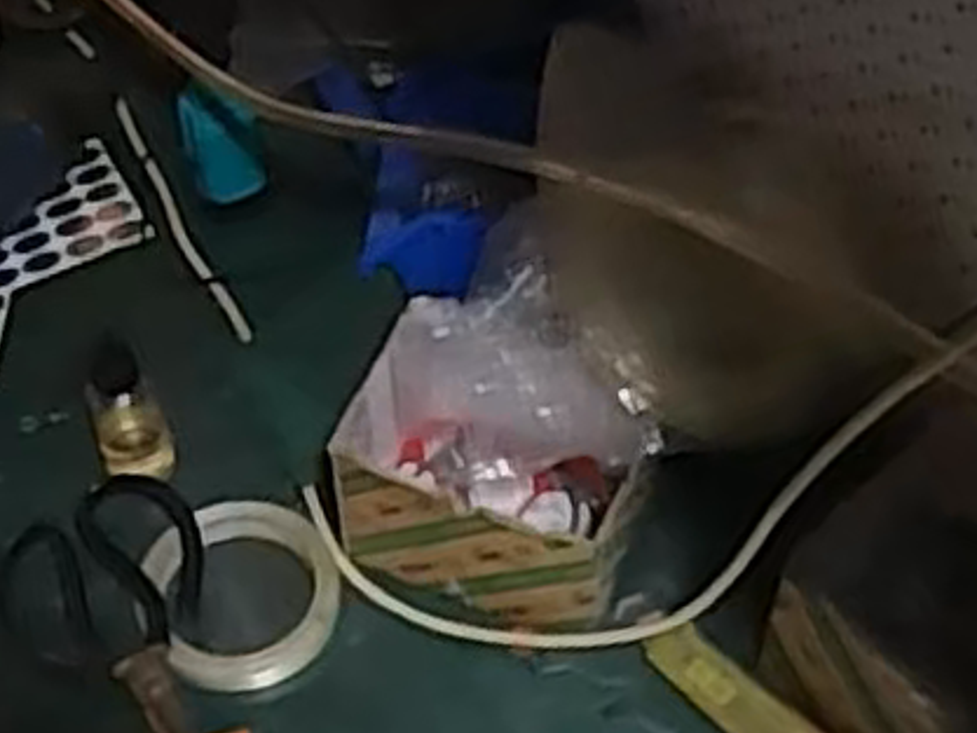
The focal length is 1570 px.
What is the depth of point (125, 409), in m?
0.79
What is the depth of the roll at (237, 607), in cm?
78.4
